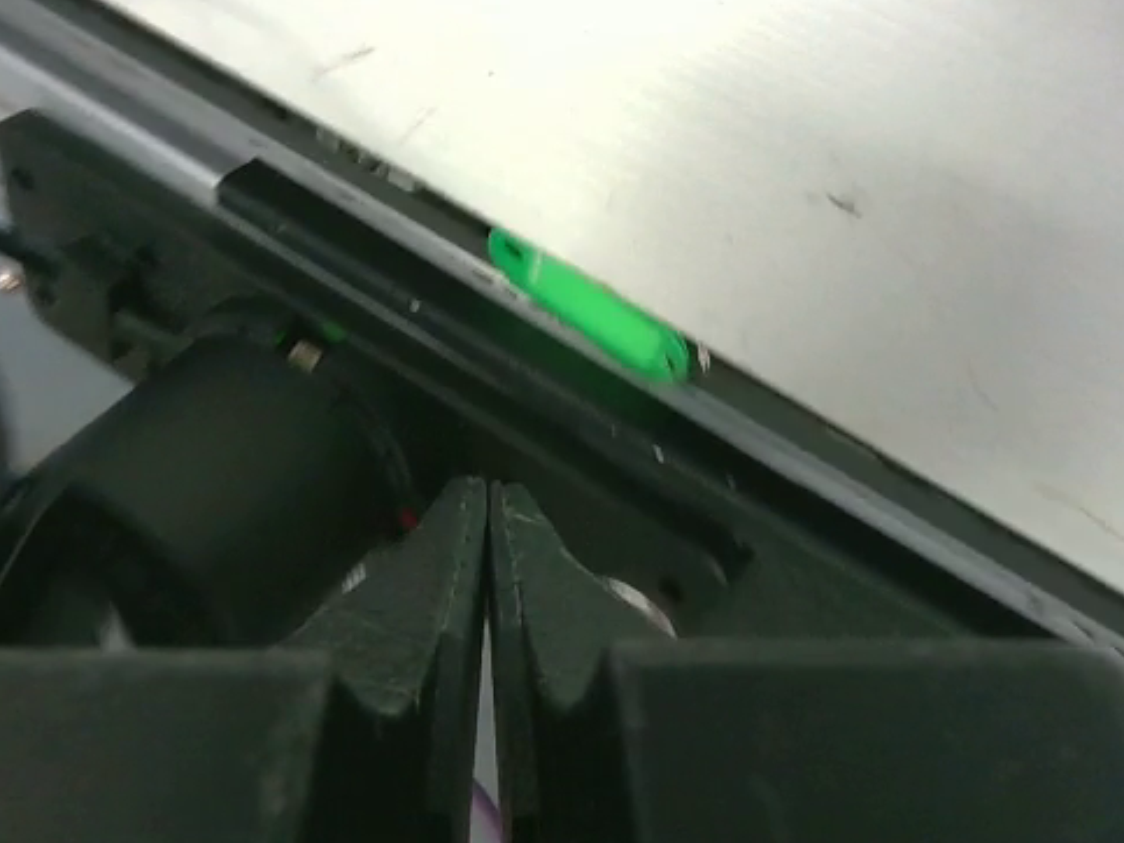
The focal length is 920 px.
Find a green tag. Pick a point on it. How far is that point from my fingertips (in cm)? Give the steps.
Where the fingertips would meet: pixel (486, 499), depth ≈ 14.9 cm
Green tag: pixel (645, 345), depth ≈ 17.2 cm
Ahead = object depth - fingertip depth = 17.2 - 14.9 = 2.3 cm
Right of the fingertips ≈ 2.9 cm
Down from the fingertips ≈ -2.6 cm
Distance = sqrt(ahead^2 + right^2 + down^2) = sqrt(2.3^2 + 2.9^2 + (-2.6)^2) = 4.5 cm
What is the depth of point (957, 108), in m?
0.119
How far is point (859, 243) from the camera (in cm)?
13.7
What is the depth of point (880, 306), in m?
0.141
